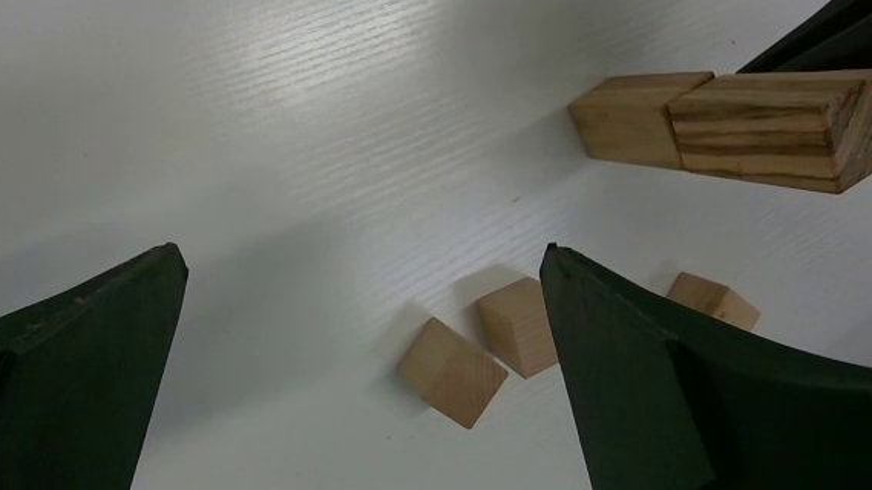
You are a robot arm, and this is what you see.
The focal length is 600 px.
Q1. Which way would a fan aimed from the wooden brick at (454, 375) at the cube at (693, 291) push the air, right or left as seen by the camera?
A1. right

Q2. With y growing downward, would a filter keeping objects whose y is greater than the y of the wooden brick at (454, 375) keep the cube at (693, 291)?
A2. no

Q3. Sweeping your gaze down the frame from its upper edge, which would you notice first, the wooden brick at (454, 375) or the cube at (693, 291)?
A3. the cube

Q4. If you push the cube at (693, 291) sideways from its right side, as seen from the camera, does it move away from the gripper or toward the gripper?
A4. toward the gripper

